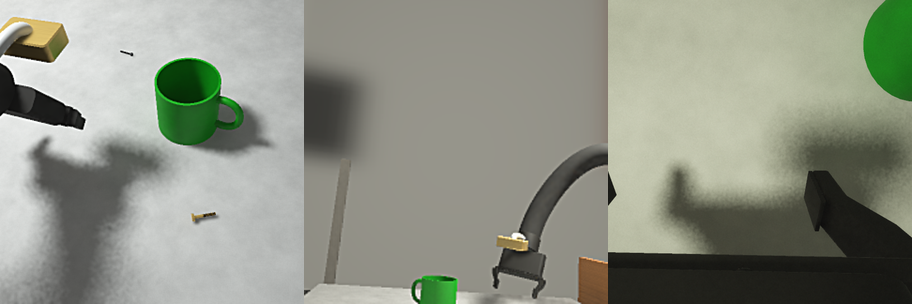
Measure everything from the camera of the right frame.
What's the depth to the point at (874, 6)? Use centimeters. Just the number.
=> 17.5
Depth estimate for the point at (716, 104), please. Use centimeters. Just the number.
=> 15.6
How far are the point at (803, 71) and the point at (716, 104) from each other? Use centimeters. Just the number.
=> 6.9
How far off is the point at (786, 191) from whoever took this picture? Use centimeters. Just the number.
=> 16.4
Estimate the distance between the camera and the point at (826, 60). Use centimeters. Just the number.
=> 16.9
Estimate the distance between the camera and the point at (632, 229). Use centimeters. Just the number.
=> 14.7
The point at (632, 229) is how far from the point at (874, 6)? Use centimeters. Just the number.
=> 24.4
